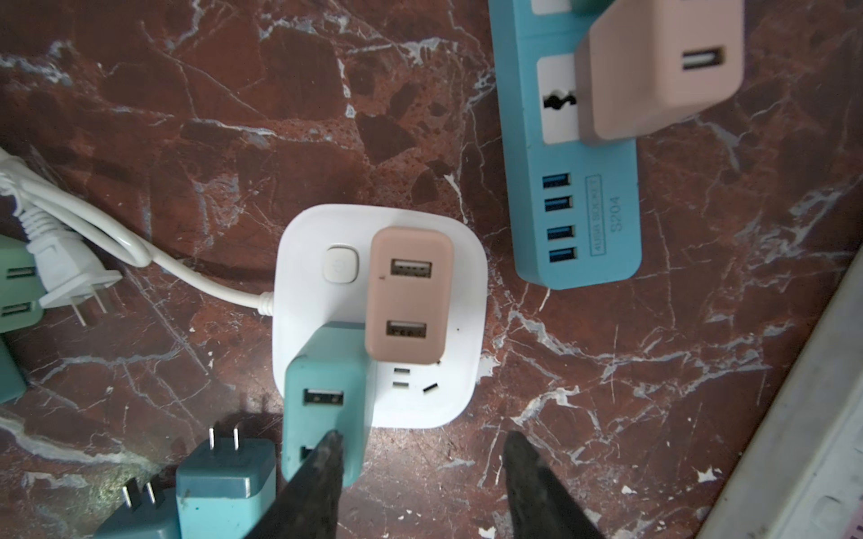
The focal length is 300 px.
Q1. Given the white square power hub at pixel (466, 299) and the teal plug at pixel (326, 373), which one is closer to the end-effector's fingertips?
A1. teal plug

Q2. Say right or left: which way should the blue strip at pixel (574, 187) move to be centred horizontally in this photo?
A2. left

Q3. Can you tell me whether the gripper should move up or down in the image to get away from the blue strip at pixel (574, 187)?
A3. down

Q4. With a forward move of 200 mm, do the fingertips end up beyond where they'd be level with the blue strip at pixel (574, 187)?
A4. yes

